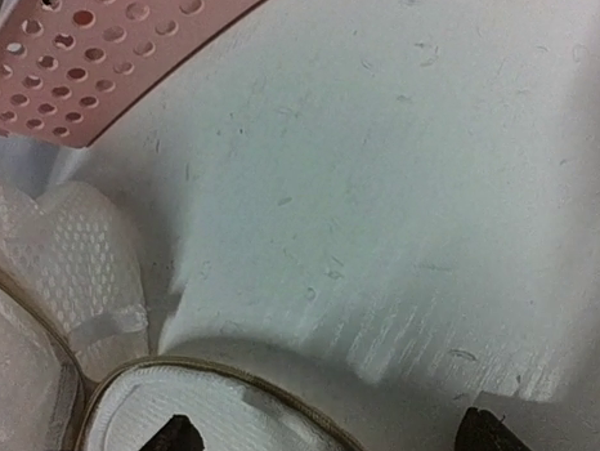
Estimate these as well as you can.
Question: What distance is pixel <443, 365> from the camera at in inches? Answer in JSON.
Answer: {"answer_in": 4}

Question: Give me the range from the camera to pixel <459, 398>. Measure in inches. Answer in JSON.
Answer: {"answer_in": 4}

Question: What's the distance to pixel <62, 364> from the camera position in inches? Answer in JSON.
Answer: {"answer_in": 6}

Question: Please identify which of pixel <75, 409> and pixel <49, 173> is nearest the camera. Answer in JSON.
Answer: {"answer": "pixel <75, 409>"}

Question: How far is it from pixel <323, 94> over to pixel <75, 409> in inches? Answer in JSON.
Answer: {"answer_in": 6}

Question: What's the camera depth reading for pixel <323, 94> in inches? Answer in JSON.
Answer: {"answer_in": 5}

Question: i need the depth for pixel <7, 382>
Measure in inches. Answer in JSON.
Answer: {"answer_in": 5}

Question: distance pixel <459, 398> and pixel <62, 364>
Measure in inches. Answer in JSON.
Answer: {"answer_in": 5}

